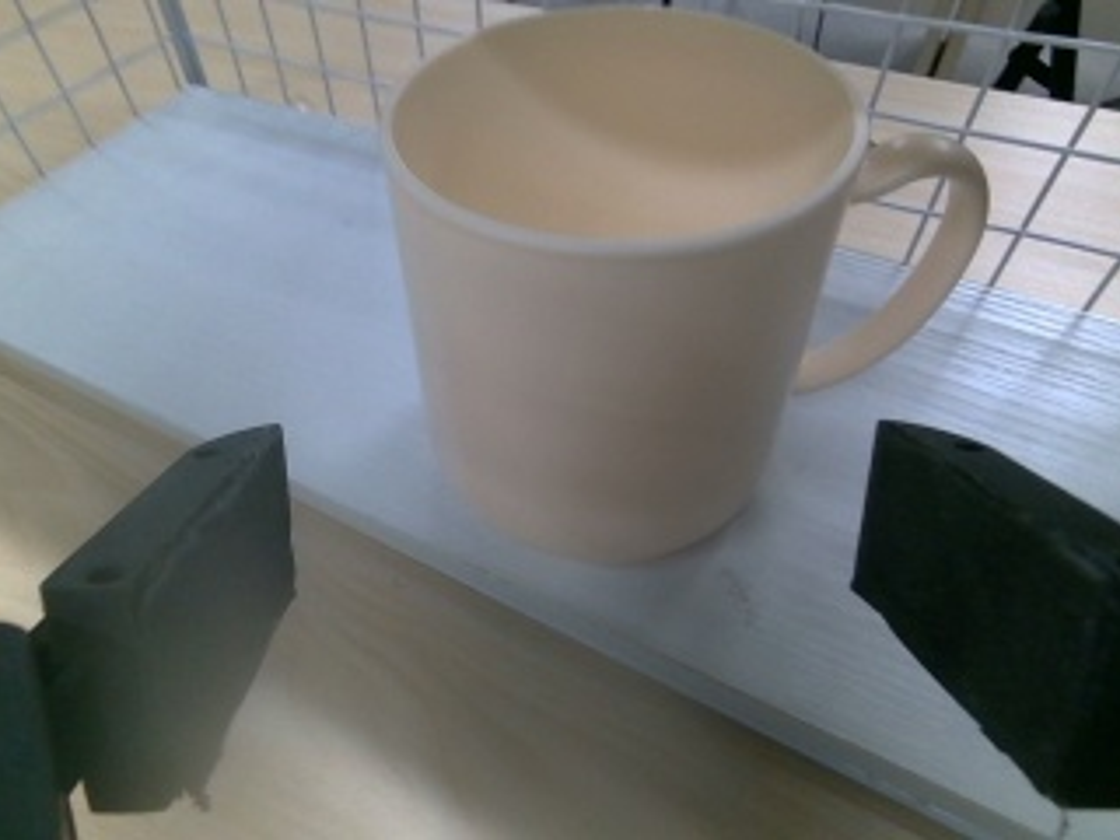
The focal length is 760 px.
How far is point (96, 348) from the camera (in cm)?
23.3
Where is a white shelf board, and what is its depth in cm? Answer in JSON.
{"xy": [183, 274], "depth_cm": 25.5}
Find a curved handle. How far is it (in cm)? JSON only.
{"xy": [911, 159], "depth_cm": 13.7}
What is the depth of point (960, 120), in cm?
31.8
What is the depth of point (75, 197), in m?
0.290
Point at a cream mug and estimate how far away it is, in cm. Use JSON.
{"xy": [631, 155], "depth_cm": 16.8}
